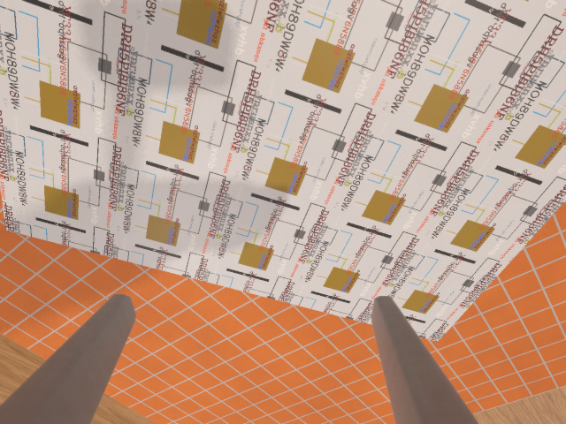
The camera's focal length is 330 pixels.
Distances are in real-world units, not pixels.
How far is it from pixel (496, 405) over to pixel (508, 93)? Straight line: 27.0 cm.
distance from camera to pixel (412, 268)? The depth is 20.9 cm.
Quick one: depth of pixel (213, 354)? It's roughly 25.9 cm from the lens.
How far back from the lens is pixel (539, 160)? It's roughly 17.0 cm from the lens.
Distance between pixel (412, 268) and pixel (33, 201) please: I get 22.8 cm.
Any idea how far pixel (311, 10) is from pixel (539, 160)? Approximately 13.6 cm.
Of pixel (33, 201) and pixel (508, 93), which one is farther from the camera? Pixel (33, 201) is deeper.
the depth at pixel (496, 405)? Somewhere near 28.6 cm.
